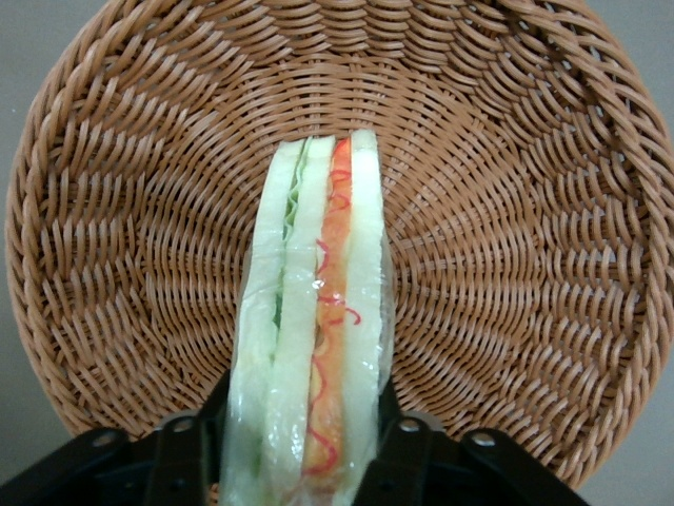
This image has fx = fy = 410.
<question>From the spot at pixel 589,377, how far is the sandwich near 313,315? Measure in inches.</question>
<answer>~5.6 in</answer>
<question>Has the sandwich near 313,315 got more than 4 in of space between it and the camera? (yes/no)</question>
<answer>Yes</answer>
<question>Would the spot at pixel 589,377 be more than 3.9 in from the camera in this shot? (yes/no)</question>
<answer>Yes</answer>
